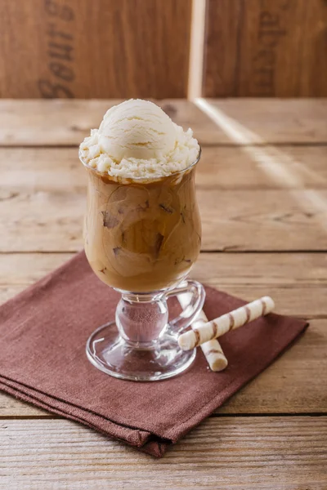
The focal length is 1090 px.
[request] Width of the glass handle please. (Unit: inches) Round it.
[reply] 1 inch.
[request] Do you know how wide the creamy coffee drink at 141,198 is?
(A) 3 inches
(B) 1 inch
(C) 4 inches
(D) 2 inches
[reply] A
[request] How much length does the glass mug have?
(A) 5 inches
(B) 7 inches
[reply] A
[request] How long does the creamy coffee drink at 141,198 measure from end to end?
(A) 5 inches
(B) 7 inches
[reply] A
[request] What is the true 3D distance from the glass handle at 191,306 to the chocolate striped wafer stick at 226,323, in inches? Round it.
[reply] 1 inch.
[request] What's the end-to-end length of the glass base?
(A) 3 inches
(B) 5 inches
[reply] A
